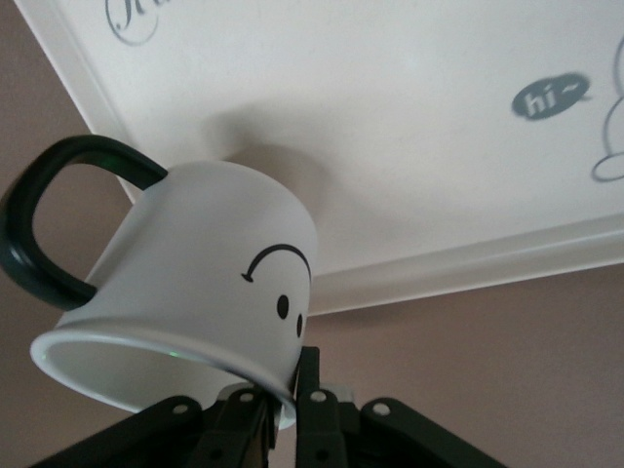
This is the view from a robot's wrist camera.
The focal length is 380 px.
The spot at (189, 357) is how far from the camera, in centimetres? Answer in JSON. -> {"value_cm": 10.6}
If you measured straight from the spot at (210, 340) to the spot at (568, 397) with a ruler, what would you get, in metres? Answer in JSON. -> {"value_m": 0.224}
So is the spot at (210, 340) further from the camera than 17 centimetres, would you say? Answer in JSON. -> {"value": false}
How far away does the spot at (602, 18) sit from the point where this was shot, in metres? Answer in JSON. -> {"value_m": 0.136}
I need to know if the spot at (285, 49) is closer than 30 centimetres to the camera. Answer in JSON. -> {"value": true}
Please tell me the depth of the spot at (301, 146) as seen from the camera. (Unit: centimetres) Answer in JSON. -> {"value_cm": 17.8}
